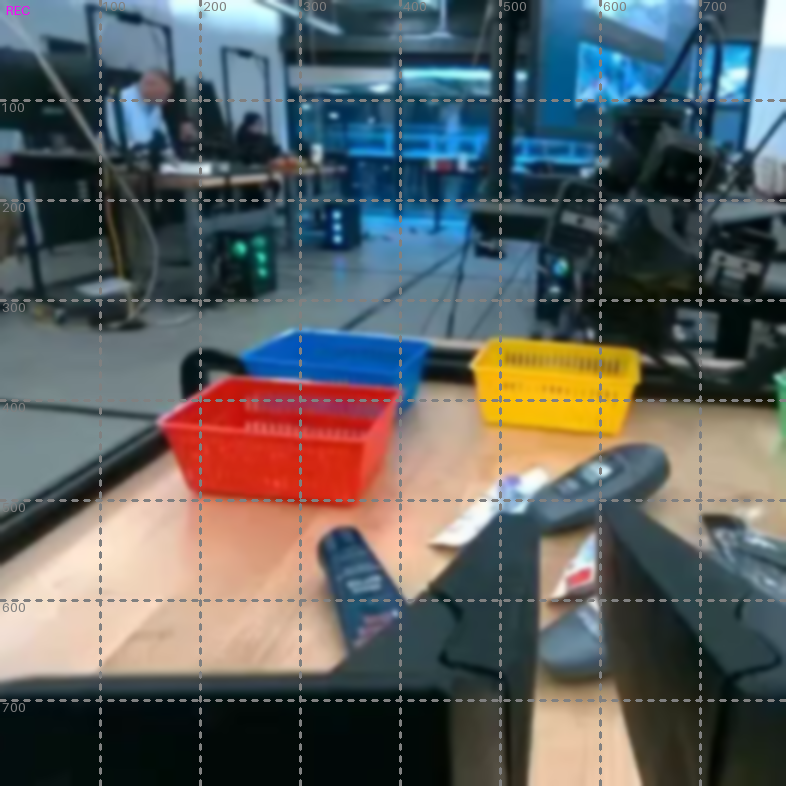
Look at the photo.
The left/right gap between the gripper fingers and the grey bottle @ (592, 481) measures six centimetres to the right.
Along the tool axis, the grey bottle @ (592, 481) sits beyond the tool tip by thirty-five centimetres.
